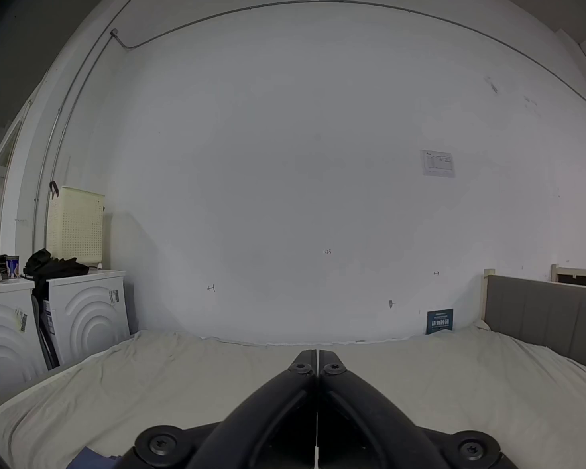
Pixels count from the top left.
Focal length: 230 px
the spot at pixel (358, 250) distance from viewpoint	96 centimeters
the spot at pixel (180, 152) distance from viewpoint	106 centimeters
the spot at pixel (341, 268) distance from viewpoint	97 centimeters
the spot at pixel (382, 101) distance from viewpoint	97 centimeters
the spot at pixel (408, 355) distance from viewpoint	72 centimeters
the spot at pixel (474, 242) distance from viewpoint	86 centimeters
